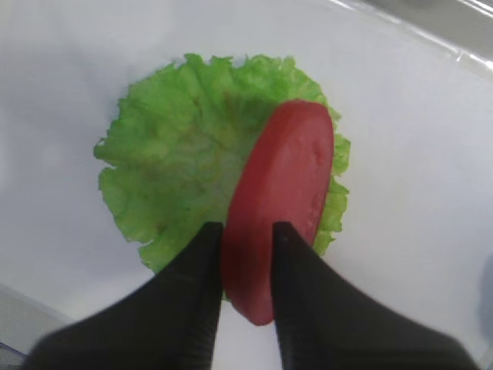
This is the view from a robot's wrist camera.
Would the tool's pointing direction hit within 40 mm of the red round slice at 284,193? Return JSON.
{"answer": true}
